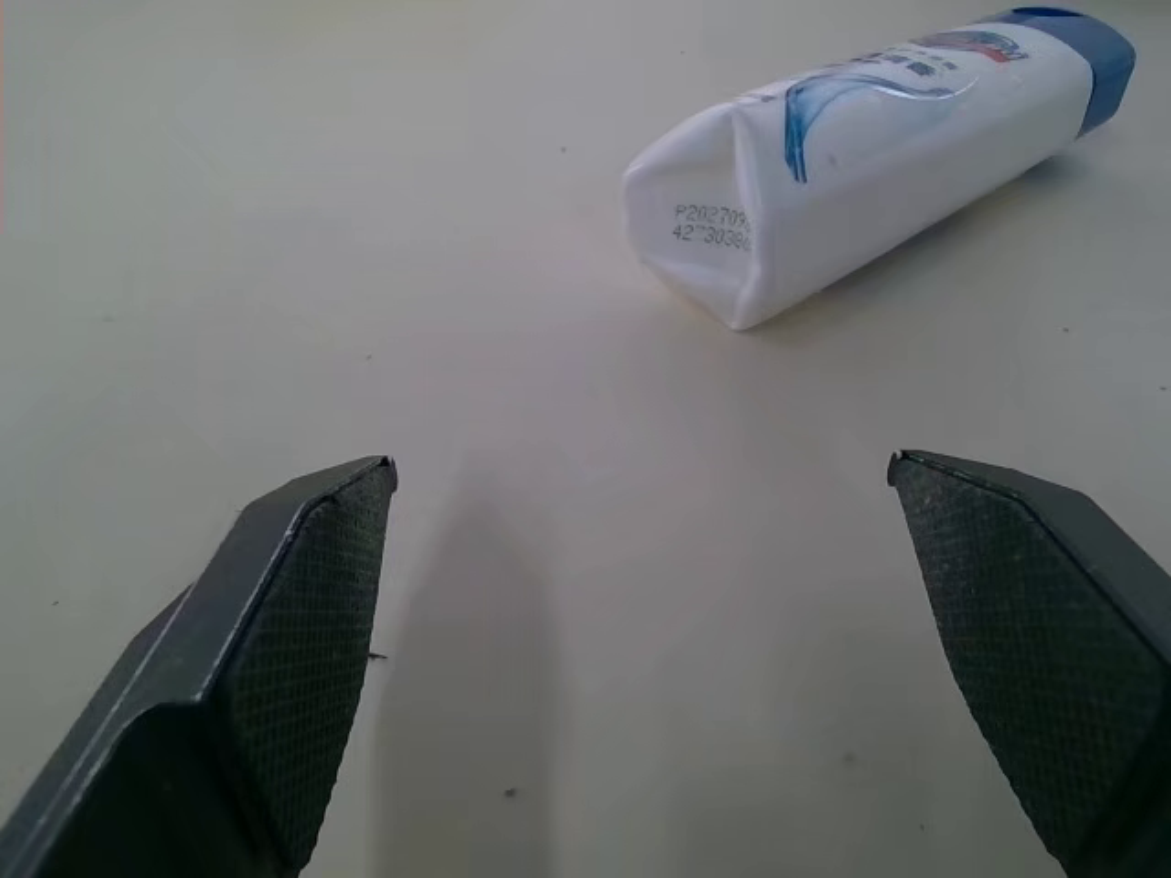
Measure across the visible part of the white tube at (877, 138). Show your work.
Physical size: about 4.0 cm
Edge pixels: (835, 64), (928, 226)
Size in pixels = sqrt((928 - 835)^2 + (226 - 64)^2) = 187 px
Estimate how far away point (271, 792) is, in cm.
6.2
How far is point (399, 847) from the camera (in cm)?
8.6
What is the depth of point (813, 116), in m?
0.135
